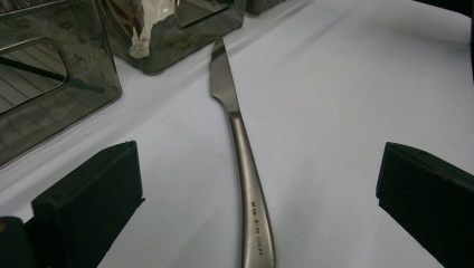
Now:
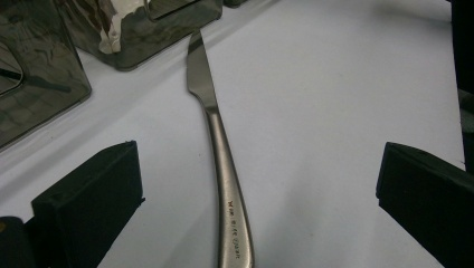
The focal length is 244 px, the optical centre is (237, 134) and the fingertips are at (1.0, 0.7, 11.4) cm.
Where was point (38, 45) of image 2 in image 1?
[81, 49]
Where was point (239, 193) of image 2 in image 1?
[261, 194]
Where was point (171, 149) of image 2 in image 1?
[196, 150]
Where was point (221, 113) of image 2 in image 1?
[243, 118]
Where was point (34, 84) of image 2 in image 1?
[74, 85]
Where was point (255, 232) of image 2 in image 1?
[275, 231]
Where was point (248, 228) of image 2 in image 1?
[270, 227]
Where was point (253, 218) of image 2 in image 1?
[273, 217]
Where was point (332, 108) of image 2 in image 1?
[350, 117]
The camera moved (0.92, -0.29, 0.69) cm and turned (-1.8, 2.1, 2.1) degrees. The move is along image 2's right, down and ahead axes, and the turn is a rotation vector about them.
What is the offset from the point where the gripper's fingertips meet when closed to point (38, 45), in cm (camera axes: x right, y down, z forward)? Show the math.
Same point in image 1: (81, 49)
Lens distortion: small
Without the rotation = (81, 49) rotated by (1.8, -2.1, -2.1) degrees = (63, 44)
Disparity in x = 63 - 38 = 25 px
Pixels from centre = 63 - 237 = -174 px
Depth = (focal length * move right - pixels from centre * move ahead) / disparity = (244 * 0.92 - (-174) * 0.69) / 25 = (224.48 - (-120.06)) / 25 = 344.54 / 25 = 13.8 cm
Right of the camera ≈ -11.4 cm
Down from the camera ≈ -5.1 cm
Offset = (right, down, depth) - fingertips = (-11.4, -5.1, 13.8) - (1.0, 0.7, 11.4) = (-12.4, -5.8, 2.4) cm
Between the fingers? no
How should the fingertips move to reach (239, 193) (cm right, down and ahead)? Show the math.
Same point in image 1: (261, 194)
Lens distortion: small
Without the rotation = (261, 194) rotated by (1.8, -2.1, -2.1) degrees = (254, 185)
Disparity in x = 254 - 239 = 15 px
Pixels from centre = 254 - 237 = 17 px
Depth = (focal length * move right - pixels from centre * move ahead) / disparity = (244 * 0.92 - 17 * 0.69) / 15 = (224.48 - 11.73) / 15 = 212.75 / 15 = 14.2 cm
Right of the camera = (x - centre x) * depth / focal length = (239 - 237) * 14.2 / 244 = 0.1 cm
Down from the camera = (y - centre y) * depth / focal length = (193 - 134) * 14.2 / 244 = 3.4 cm
Offset = (right, down, depth) - fingertips = (0.1, 3.4, 14.2) - (1.0, 0.7, 11.4) = (-0.9, 2.7, 2.8) cm
Between the fingers? no
